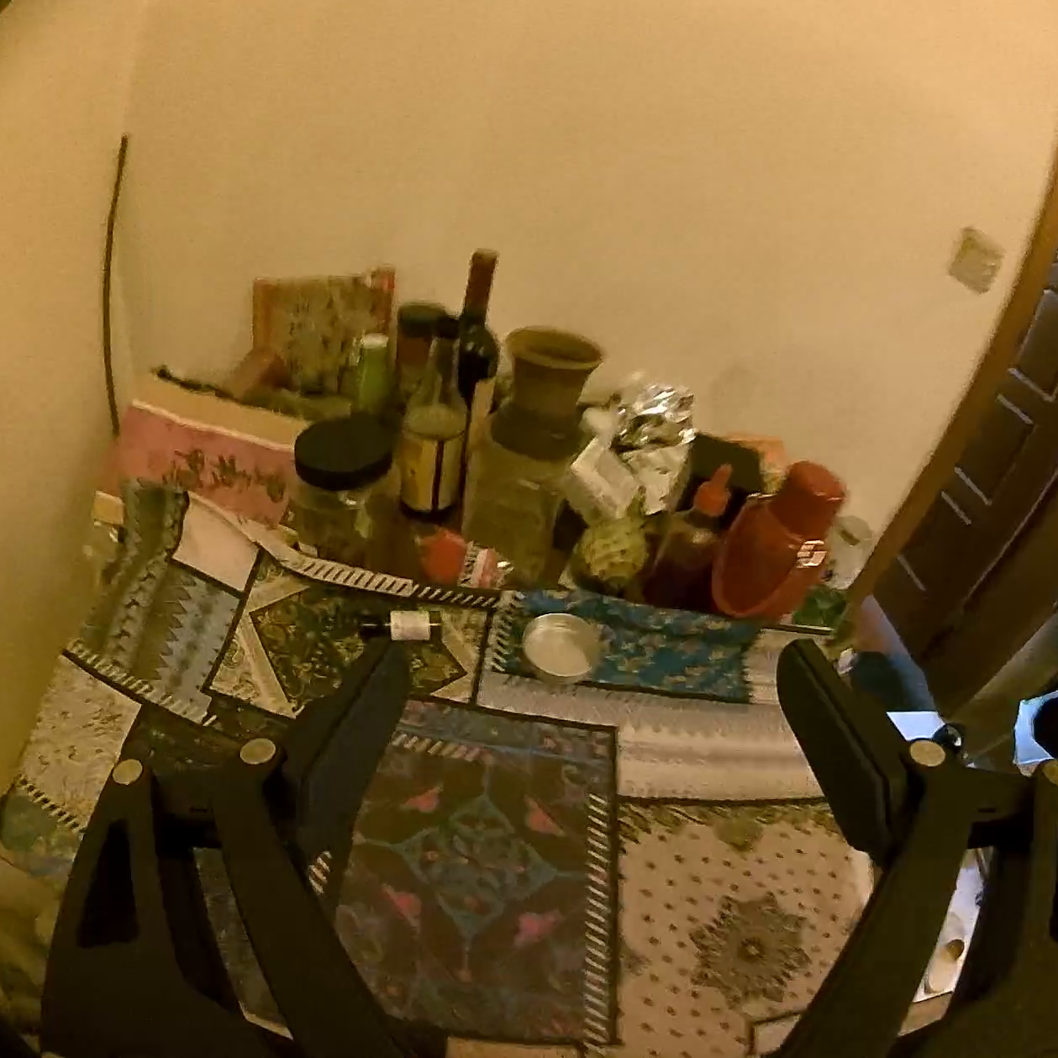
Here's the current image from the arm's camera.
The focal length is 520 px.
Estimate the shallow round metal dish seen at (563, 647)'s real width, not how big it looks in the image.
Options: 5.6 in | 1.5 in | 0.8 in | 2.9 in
2.9 in
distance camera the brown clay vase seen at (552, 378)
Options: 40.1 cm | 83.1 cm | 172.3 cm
40.1 cm
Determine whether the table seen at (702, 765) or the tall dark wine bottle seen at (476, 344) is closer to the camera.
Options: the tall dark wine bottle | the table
the table
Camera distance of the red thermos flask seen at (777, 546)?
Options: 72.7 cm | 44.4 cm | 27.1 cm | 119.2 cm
44.4 cm
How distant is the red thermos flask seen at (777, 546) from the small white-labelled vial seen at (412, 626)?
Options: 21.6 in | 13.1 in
13.1 in
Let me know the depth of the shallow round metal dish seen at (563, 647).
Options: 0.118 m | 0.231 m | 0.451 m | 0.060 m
0.451 m
